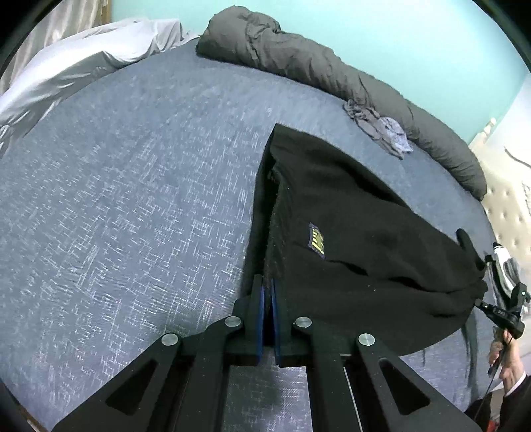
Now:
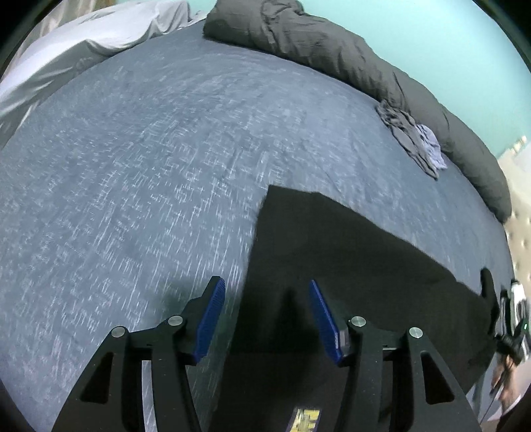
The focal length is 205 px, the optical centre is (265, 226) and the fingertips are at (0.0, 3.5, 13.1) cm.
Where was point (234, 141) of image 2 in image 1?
[234, 126]
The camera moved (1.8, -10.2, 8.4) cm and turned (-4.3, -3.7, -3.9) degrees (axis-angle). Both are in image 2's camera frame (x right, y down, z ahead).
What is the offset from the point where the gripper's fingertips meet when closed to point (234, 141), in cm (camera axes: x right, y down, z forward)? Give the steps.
Same point in image 1: (234, 126)
Lens distortion: too large to triangulate
Depth ≈ 24.8 cm
Right of the camera ≈ -4.1 cm
Down from the camera ≈ -11.0 cm
From the fingertips = (right, down, depth) - fingertips = (-4.1, -11.0, 24.8) - (0.0, 3.5, 13.1) = (-4.1, -14.5, 11.7) cm
Would closing now pinch that exact spot? no
